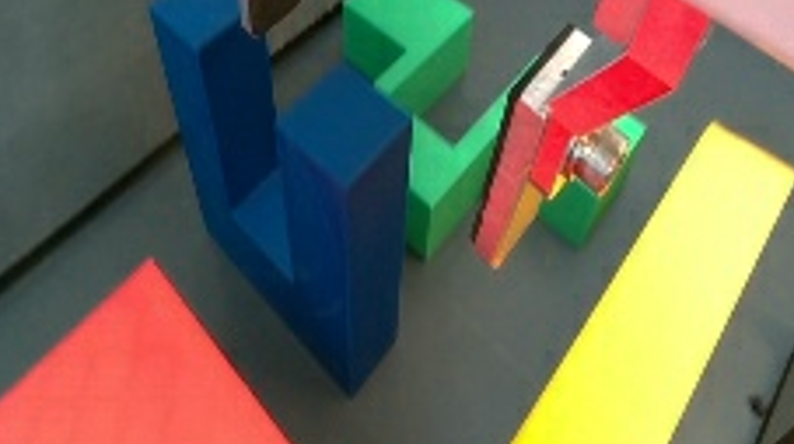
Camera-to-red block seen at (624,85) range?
95 millimeters
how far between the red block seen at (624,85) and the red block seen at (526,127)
20 millimeters
